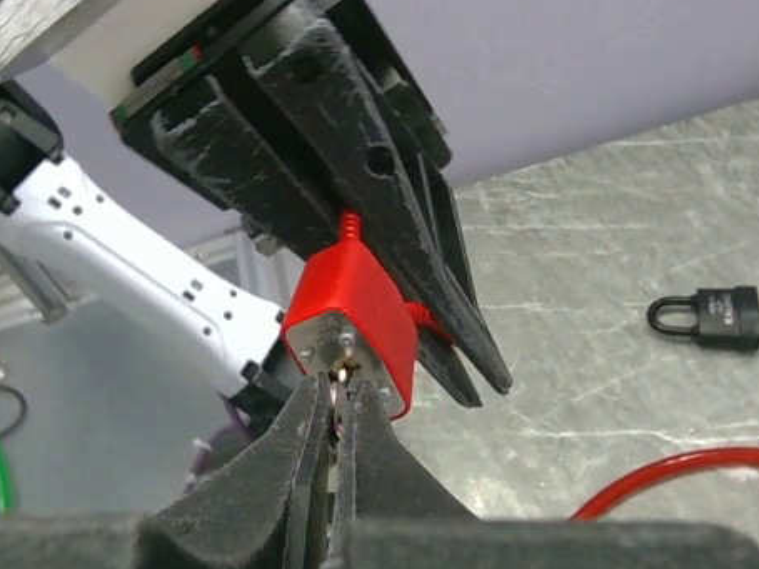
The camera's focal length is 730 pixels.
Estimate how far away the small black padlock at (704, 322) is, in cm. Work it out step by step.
Real span ≈ 5.1 cm
Opposite edges: (704, 287), (704, 346)
Apparent span = 346 − 287 = 59 px
Depth = focal length × real span / apparent span = 730 × 5.1 / 59 = 63.1 cm
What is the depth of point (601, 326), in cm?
65.0
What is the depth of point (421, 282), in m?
0.208
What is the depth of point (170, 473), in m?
0.633
